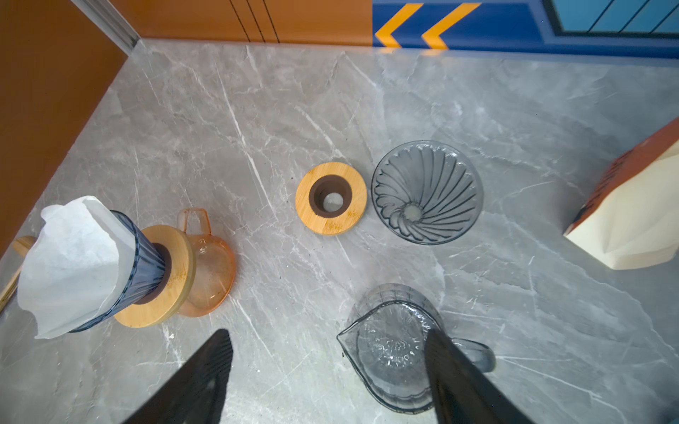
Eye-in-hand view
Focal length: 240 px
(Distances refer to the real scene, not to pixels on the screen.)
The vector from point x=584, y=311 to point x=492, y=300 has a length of 9.0 centimetres.
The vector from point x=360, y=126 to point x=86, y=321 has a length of 36.9 centimetres.
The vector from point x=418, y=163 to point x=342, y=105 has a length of 18.9 centimetres.
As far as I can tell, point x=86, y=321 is 17.8 centimetres from the camera.
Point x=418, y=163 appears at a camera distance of 27.9 centimetres.
